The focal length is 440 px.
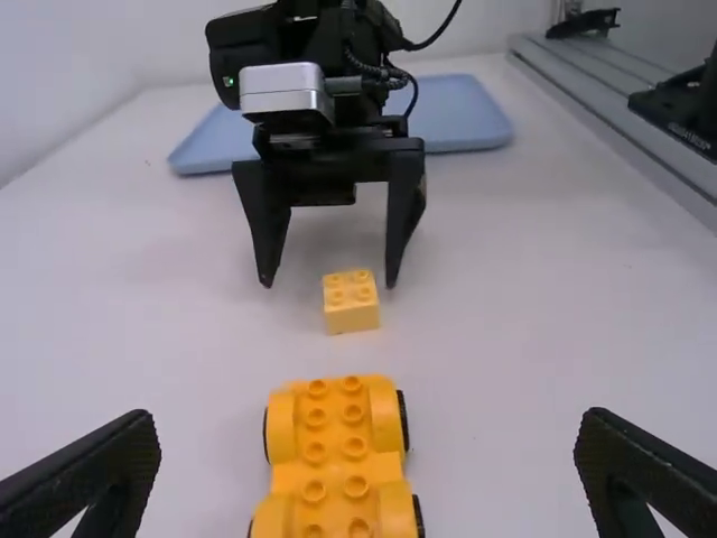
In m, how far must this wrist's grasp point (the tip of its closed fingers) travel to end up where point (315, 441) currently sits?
0.094

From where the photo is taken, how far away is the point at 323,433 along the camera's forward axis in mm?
184

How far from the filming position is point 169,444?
0.692 ft

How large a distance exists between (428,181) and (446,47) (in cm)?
51.3

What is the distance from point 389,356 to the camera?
244 mm

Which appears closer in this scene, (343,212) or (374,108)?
(374,108)

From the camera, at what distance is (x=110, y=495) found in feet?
0.263

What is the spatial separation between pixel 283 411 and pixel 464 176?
1.002 ft

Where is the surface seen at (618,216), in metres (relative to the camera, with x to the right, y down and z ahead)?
(0.195, -0.044, 0.337)

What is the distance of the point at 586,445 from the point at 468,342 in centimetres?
15.6

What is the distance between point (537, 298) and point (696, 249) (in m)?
0.127

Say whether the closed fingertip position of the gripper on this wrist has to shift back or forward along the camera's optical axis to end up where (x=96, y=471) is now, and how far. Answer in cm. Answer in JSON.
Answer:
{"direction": "back", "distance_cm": 2.2}

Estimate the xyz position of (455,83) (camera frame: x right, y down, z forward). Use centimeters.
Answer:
(13.1, -28.4, 65.2)

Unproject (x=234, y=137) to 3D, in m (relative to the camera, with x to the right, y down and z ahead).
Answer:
(-0.167, -0.170, 0.544)

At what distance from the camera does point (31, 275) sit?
34.4cm

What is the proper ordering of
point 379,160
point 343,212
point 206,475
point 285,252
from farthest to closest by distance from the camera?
point 343,212 > point 285,252 > point 379,160 > point 206,475

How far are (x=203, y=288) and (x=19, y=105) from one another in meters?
0.469

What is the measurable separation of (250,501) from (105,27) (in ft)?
2.808

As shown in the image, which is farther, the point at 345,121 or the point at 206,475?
the point at 345,121

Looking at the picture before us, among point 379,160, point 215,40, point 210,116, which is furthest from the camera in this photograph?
point 210,116

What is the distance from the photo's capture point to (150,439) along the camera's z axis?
9.1cm

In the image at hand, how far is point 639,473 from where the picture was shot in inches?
2.94

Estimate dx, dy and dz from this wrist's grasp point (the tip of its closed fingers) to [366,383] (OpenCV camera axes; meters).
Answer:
(-0.001, 0.016, 0.105)

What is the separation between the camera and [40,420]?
0.748ft

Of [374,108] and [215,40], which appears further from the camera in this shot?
[374,108]

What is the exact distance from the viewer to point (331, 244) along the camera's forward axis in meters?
0.341

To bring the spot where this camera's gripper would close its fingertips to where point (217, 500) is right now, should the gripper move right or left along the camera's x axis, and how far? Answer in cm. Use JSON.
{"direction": "left", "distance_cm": 6.5}
